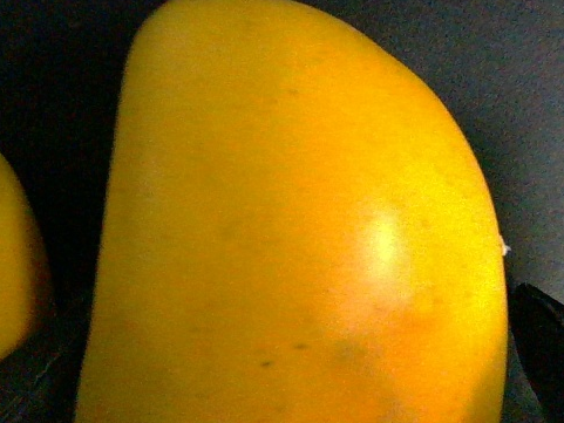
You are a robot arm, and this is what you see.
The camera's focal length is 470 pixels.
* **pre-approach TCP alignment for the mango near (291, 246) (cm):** left 0.6, up 3.5
